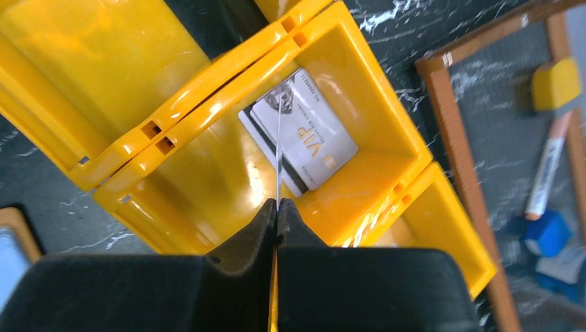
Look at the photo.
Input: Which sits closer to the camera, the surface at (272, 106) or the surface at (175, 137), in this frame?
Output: surface at (175, 137)
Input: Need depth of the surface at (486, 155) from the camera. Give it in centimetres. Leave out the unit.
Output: 32.1
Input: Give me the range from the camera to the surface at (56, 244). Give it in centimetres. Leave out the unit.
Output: 20.1
